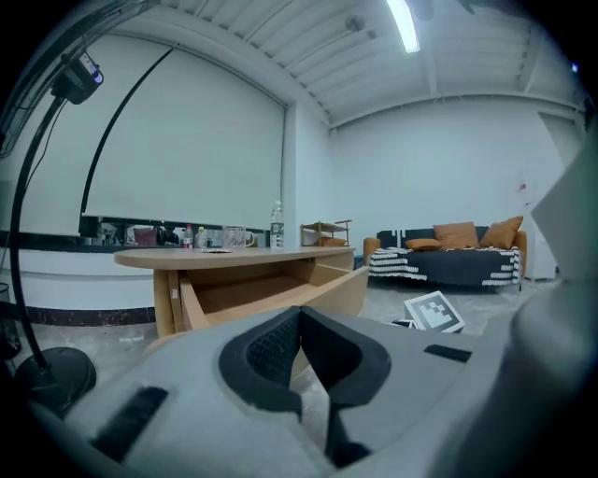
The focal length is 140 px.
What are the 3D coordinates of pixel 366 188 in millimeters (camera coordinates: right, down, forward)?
(1075, -821, 2077)

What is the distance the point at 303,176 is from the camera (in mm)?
1666

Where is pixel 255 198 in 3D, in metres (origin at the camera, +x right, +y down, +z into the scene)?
(-0.454, -0.418, 1.383)

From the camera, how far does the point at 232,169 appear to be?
1.179 metres

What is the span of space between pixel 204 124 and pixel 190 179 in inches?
22.57

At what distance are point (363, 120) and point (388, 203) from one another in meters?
1.690

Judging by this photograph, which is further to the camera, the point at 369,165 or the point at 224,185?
the point at 369,165

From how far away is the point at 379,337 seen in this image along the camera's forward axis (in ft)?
0.198

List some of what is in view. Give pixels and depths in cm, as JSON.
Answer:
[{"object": "drawer", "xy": [279, 293], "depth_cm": 33.7}]

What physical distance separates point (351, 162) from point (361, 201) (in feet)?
2.402

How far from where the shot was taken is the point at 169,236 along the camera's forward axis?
0.880 m

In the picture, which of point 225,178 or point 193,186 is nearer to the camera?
point 193,186

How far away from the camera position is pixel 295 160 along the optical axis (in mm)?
1577

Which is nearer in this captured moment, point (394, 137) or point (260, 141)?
point (260, 141)

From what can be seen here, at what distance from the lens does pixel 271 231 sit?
0.652 metres

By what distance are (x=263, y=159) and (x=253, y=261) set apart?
157.8 centimetres

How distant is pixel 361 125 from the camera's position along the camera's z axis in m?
2.088

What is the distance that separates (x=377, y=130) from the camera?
1927mm
